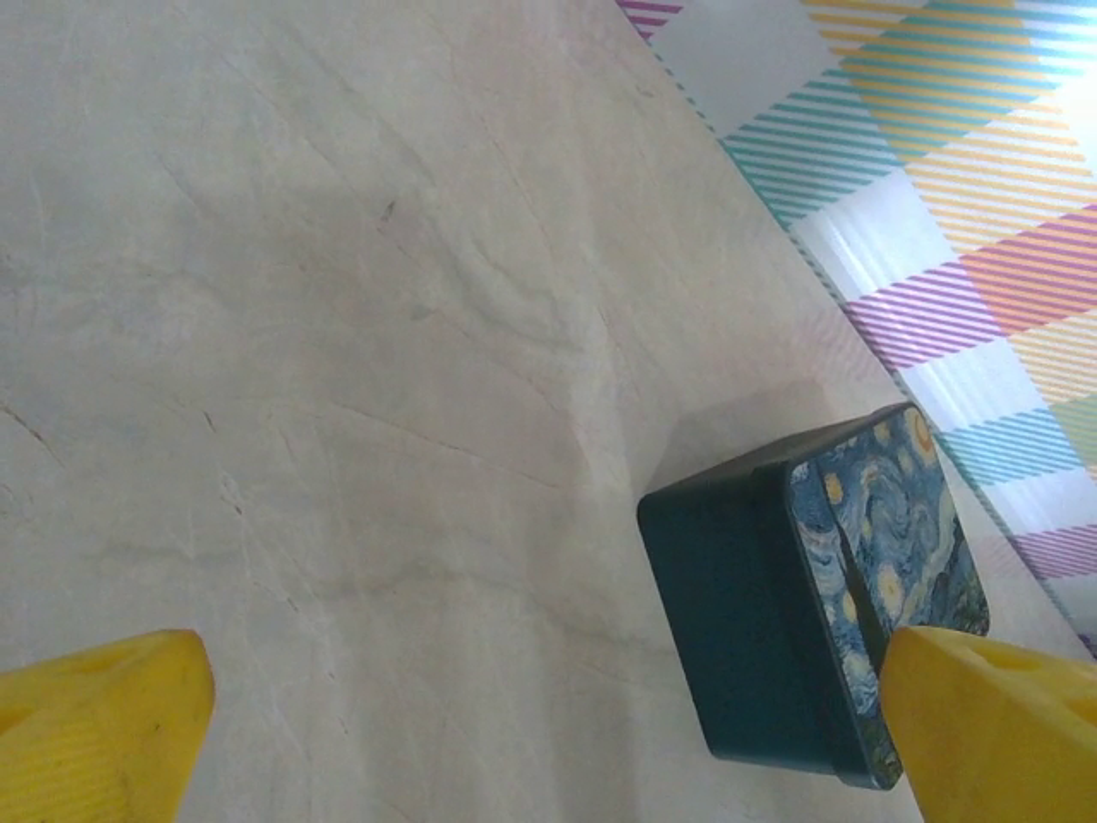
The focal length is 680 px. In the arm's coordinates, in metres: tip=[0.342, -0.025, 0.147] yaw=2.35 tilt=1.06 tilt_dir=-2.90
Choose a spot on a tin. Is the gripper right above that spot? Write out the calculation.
Tin: pixel (806, 626)
Where the gripper would land: (221, 679)
Gap right in the image ≈ 0.186 m
Gap up in the image ≈ 0.017 m
Image right, in the arm's axes = (cos(yaw), sin(yaw)) = (cos(2.35), sin(2.35)) = (-0.703, 0.711)
Image up, in the arm's axes = (-sin(yaw), cos(yaw)) = (-0.711, -0.703)
Move = gap right × image right + gap up × image up = 0.186 × (-0.703, 0.711) + 0.017 × (-0.711, -0.703) = (-0.143, 0.120) m
Goal = tip + move = (0.342, -0.025) + (-0.143, 0.120) = (0.199, 0.095) m
Distance to move = √((-0.143)² + 0.120²) = 0.187 m
Lined up (within 0.02 m)? 0.187 ≥ 0.02, so no
